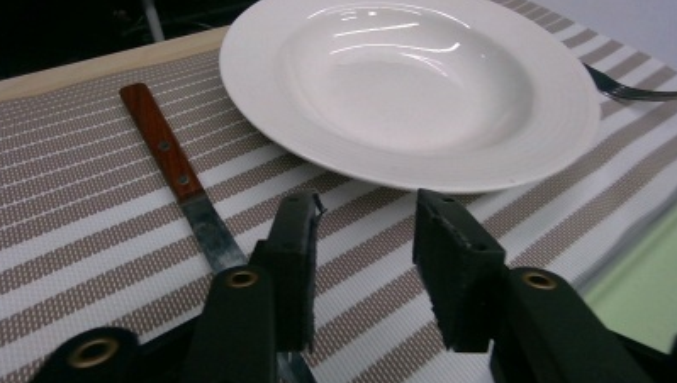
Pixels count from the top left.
estimated depth of the surface at <435, 378> (metres) = 0.139
the surface at <343, 29> or the surface at <245, 163> in front = surface at <245, 163>
nearer the camera, the surface at <357, 268> or the surface at <598, 19> = surface at <357, 268>
the surface at <560, 134> compared to the surface at <275, 51>, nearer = surface at <560, 134>
